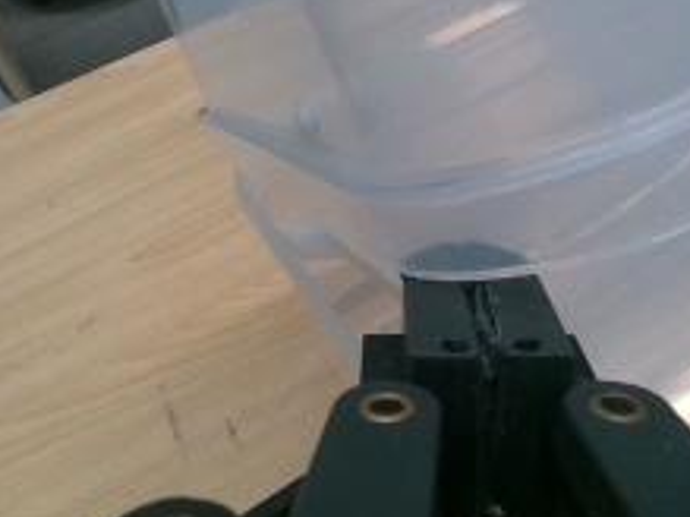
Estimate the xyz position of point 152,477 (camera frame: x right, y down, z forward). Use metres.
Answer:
(-0.076, 0.087, 0.277)

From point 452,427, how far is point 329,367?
0.699ft

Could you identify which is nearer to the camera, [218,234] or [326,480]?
[326,480]

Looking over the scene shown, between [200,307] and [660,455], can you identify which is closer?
[660,455]

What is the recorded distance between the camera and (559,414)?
0.071 metres

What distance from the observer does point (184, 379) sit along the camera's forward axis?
0.303 meters

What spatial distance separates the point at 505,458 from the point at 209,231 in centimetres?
29.2

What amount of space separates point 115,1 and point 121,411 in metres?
1.700

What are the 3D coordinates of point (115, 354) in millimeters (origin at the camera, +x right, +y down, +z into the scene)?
(-104, 44, 319)

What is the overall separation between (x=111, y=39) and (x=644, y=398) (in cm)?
177.4

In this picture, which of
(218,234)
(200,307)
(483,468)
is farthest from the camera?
(218,234)

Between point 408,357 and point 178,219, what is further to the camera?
point 178,219

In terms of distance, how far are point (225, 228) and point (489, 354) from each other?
28.3cm

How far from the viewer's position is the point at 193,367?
30.6 centimetres

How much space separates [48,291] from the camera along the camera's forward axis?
1.151 ft

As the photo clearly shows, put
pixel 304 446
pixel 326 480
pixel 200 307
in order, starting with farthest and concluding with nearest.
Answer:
pixel 200 307 → pixel 304 446 → pixel 326 480

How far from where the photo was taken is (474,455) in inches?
3.21

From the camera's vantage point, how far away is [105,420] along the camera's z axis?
298mm

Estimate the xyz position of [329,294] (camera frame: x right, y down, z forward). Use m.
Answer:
(-0.007, 0.016, 0.310)

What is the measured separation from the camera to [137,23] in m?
1.680

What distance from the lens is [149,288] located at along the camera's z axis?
0.339 meters

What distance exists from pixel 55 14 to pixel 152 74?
60.41 inches

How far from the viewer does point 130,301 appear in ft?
1.105
